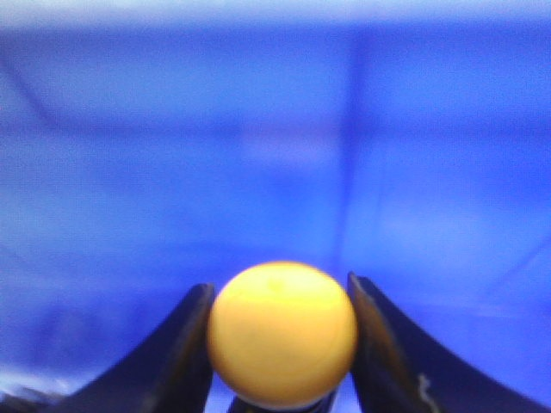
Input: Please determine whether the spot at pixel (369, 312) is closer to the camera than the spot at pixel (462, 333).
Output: Yes.
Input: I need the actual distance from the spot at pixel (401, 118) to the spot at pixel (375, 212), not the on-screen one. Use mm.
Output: 43 mm.
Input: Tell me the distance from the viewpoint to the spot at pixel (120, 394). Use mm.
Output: 67 mm.
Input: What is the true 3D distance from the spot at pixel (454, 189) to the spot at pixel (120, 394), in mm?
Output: 100 mm.
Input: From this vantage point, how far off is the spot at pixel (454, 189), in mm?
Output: 123 mm.
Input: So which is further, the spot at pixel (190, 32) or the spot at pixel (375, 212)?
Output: The spot at pixel (375, 212).
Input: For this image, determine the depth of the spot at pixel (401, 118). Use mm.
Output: 101 mm.
